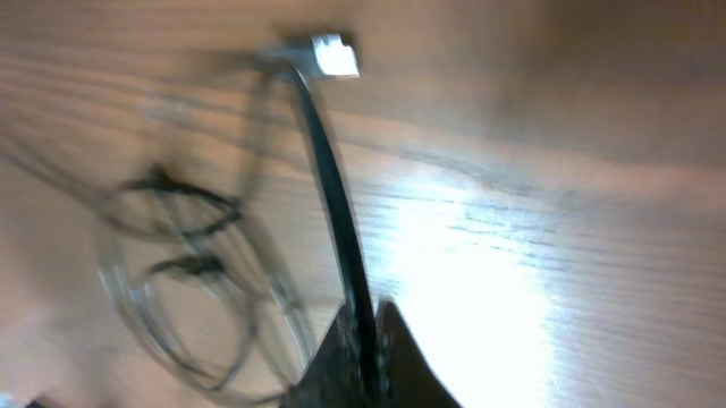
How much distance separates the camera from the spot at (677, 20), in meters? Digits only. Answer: 0.113
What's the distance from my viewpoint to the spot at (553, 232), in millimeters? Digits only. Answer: 150
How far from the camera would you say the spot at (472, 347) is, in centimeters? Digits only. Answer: 18.5
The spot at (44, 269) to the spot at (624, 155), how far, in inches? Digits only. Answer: 19.4
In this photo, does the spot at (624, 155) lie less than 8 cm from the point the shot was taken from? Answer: No.
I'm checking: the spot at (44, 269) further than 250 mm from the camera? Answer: Yes.
